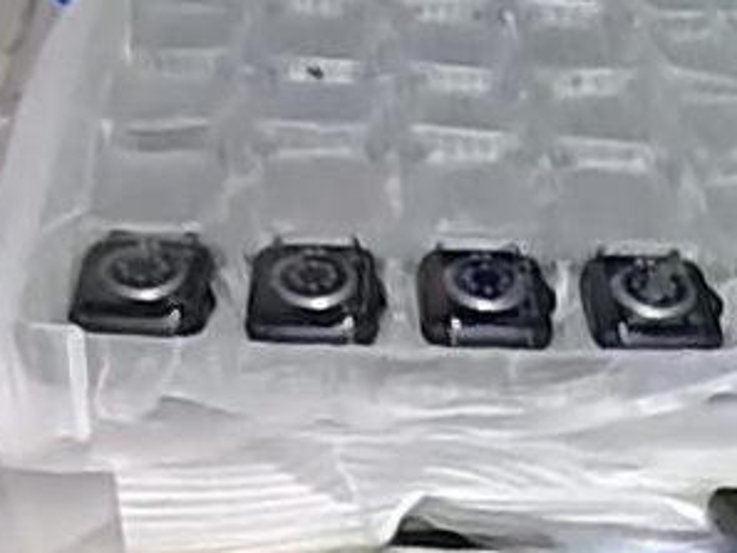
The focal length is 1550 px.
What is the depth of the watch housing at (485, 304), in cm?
46.4
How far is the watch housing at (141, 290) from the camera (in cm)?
45.9
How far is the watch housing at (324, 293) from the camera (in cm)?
46.0
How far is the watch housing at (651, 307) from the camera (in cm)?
46.9
